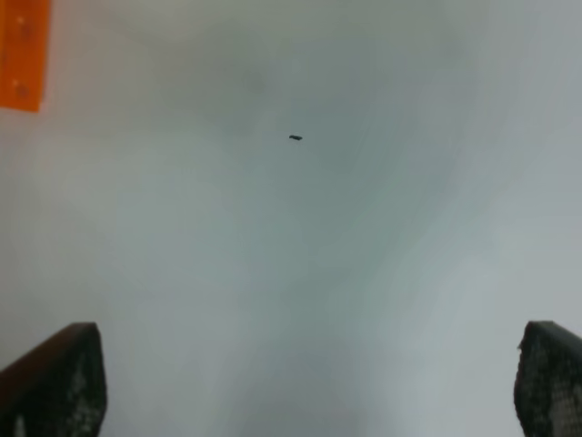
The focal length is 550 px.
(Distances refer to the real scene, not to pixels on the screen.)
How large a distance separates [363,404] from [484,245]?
13.2 cm

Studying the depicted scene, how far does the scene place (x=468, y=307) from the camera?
362 millimetres

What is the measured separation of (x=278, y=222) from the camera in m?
0.36

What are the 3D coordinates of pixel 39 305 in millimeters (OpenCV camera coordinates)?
(-169, 57, 372)

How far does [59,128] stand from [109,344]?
0.14 meters

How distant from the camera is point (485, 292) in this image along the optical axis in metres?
0.36

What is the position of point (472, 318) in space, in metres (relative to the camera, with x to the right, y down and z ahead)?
(0.117, 0.064, 0.363)

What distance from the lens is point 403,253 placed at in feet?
1.18

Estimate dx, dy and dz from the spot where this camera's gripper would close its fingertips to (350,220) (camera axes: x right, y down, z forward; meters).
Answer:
(0.035, -0.029, 0.237)

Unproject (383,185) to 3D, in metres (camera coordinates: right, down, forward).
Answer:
(0.057, -0.022, 0.353)

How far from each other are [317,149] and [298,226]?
1.99 inches

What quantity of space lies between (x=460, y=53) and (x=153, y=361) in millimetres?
280

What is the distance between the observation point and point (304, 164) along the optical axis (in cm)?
35.3

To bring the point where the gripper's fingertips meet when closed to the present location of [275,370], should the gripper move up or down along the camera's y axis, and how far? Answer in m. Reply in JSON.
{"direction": "down", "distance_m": 0.071}

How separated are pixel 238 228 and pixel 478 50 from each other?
0.605 ft

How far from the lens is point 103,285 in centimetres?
36.9

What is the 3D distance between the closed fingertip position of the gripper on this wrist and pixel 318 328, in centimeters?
25.2

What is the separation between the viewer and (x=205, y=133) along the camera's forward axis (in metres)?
0.35

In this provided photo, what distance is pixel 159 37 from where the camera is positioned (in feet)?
1.13

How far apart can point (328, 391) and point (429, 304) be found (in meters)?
0.09

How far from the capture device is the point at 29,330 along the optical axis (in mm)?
375

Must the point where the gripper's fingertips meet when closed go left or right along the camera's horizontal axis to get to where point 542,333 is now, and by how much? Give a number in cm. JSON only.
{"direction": "right", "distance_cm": 4.6}
